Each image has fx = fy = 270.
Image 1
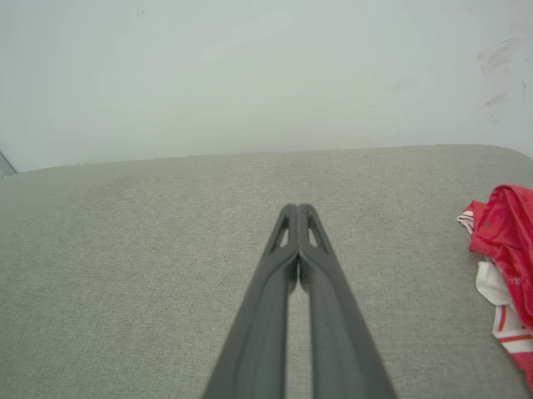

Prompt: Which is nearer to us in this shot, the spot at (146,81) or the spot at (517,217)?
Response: The spot at (517,217)

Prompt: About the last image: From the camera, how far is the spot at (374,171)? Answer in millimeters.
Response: Approx. 395 millimetres

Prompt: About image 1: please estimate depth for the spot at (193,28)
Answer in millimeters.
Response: Approx. 576 millimetres

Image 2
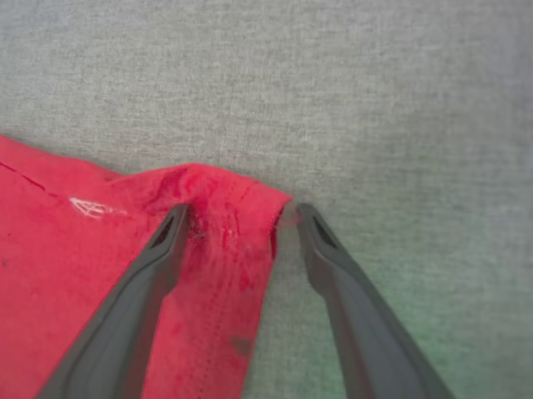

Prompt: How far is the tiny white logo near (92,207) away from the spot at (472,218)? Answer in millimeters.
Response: Approx. 136 millimetres

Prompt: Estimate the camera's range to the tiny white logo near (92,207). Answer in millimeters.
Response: Approx. 103 millimetres

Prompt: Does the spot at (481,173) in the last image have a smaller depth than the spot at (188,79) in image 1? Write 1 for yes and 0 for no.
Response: 1

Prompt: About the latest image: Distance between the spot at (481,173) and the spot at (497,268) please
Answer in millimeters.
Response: Approx. 30 millimetres

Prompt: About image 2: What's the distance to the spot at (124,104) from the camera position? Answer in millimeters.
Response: Approx. 110 millimetres

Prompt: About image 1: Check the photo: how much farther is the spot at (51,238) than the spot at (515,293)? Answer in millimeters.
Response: Approx. 191 millimetres

